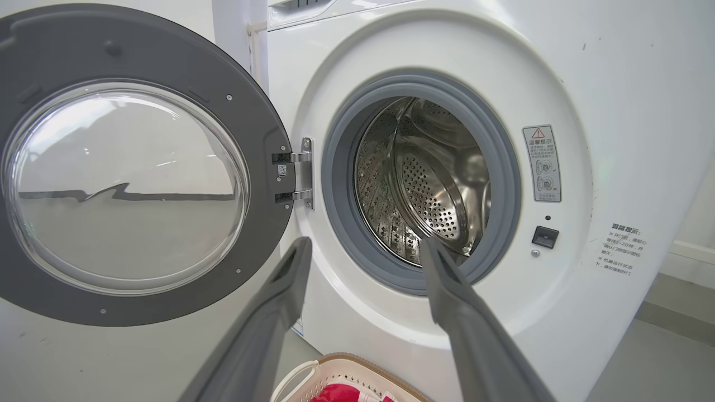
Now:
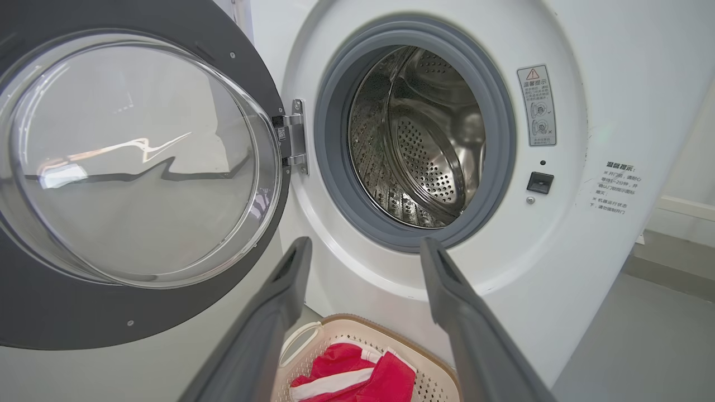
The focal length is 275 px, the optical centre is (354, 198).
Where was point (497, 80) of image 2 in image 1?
[503, 136]
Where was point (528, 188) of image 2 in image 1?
[533, 242]
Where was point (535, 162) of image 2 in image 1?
[540, 216]
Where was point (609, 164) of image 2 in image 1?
[614, 226]
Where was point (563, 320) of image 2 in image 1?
[569, 377]
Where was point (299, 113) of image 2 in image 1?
[308, 150]
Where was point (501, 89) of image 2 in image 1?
[507, 145]
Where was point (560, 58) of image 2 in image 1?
[565, 121]
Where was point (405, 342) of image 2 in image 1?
[404, 387]
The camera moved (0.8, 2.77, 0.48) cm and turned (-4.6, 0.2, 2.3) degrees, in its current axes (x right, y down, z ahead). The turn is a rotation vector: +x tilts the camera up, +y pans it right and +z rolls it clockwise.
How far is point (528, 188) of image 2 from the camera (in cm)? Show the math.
Same point in image 1: (533, 242)
Lens distortion: small
With the camera's turn undone = (533, 242) rotated by (4.6, -0.2, -2.3) degrees = (531, 212)
Parallax in y = 212 - 188 = 24 px
Pixels from centre = 212 - 198 = 14 px
Depth = (focal length * move down - pixels from centre * move ahead) / parallax = (275 * 2.77 - 14 * 0.48) / 24 = (761.75 - 6.72) / 24 = 755.03 / 24 = 31.5 cm
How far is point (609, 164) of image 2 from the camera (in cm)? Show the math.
Same point in image 1: (614, 226)
Lens distortion: too large to triangulate
Depth ≈ 24.5 cm
